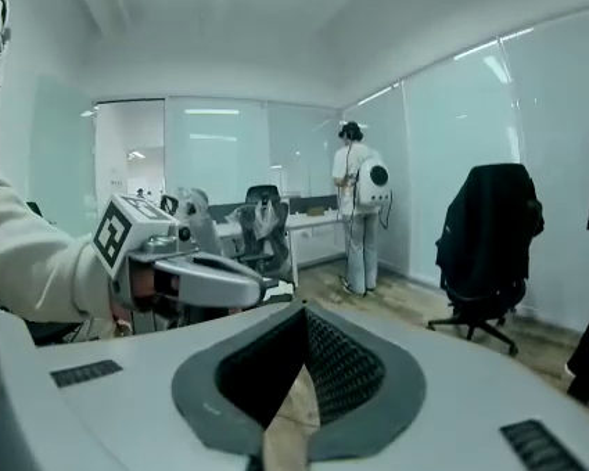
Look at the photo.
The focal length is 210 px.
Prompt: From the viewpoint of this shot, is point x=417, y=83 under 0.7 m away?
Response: no

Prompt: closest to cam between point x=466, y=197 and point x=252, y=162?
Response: point x=466, y=197

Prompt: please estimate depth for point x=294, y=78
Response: 2.33 m

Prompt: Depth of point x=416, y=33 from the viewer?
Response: 1.33 m

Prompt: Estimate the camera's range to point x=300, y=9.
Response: 1.72 m

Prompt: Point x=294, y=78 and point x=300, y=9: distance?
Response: 0.96 m

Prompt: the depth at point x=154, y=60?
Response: 1.64 m

